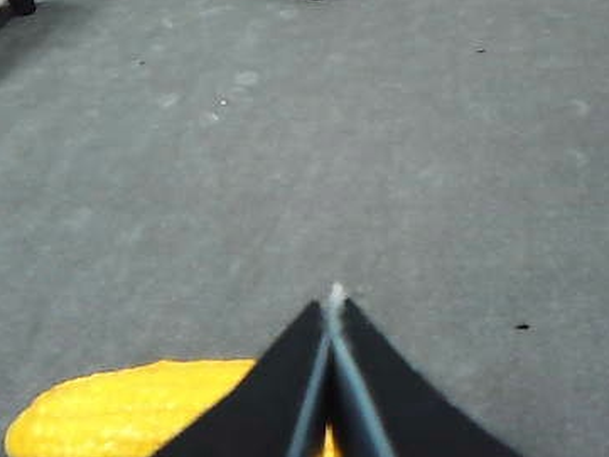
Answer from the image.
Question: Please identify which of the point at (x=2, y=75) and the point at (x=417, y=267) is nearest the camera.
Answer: Closer: the point at (x=417, y=267)

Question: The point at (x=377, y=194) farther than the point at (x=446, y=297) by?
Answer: The point at (x=377, y=194) is 61 millimeters farther back.

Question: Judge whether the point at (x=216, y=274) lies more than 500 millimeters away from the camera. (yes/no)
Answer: No.

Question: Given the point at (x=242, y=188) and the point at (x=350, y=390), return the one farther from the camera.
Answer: I'd go with the point at (x=242, y=188).

